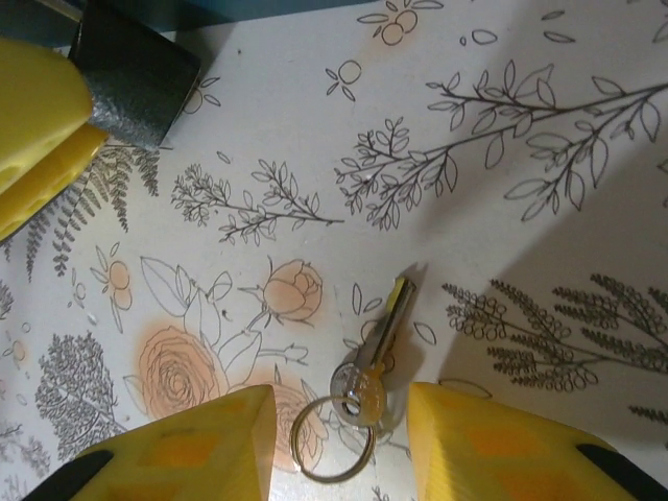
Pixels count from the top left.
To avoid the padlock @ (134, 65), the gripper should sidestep right.
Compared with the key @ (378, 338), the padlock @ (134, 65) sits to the left in the photo.
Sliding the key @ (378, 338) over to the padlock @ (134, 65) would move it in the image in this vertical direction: up.
